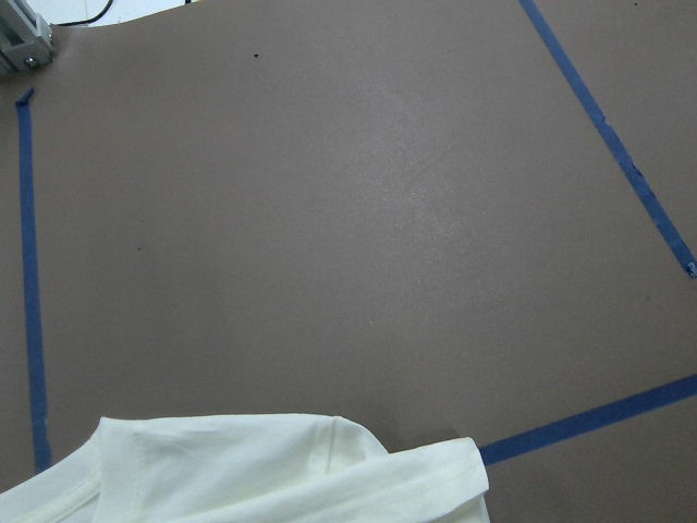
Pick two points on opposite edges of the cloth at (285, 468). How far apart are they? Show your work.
Real size ~ 23.9 cm
Endpoints: (49, 468), (484, 468)
Apparent size = 484 - 49 = 435 px
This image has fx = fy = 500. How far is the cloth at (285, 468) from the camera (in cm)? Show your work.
Depth = focal length * real size / apparent size = 500 * 23.9 / 435 = 27.5 cm
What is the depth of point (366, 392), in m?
0.287
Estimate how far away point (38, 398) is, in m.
0.301
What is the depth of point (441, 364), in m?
0.290
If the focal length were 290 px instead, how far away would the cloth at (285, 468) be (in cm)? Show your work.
Depth = focal length * real size / apparent size = 290 * 23.9 / 435 = 15.9 cm
